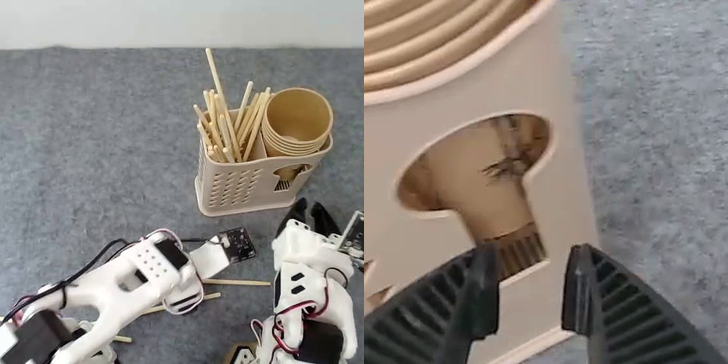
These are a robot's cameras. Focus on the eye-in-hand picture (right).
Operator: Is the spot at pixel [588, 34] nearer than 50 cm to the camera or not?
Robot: Yes.
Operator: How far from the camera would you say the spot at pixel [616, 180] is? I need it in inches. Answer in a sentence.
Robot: From the lens, the spot at pixel [616, 180] is about 11.8 in away.
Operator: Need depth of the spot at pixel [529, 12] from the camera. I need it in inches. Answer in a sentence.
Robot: The range from the camera to the spot at pixel [529, 12] is 5.9 in.
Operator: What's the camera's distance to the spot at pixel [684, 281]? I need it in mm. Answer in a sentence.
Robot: The distance from the camera to the spot at pixel [684, 281] is 260 mm.
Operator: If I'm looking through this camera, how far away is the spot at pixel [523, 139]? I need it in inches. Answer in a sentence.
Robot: Along the camera's viewing axis, the spot at pixel [523, 139] is 7.3 in out.
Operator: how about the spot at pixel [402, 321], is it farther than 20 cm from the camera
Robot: No.
